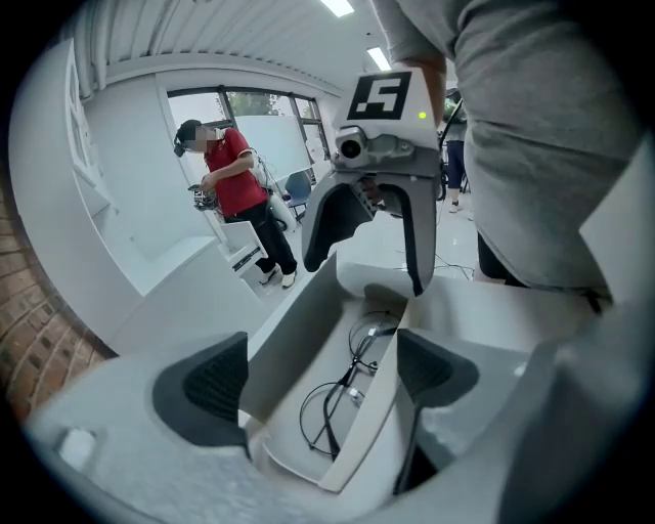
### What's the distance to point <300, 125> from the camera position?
275 cm

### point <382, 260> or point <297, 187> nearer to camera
Point <382, 260>

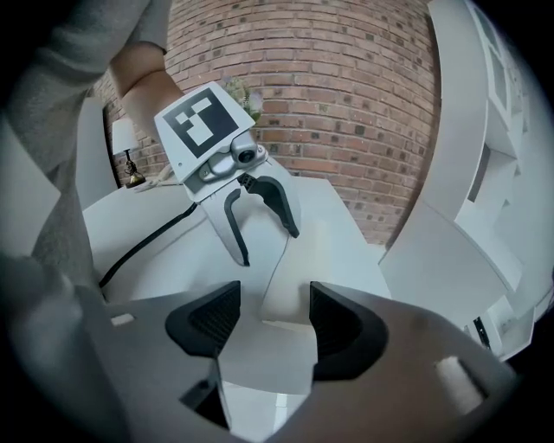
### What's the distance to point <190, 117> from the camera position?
9 cm

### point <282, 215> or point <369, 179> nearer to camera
Point <282, 215>

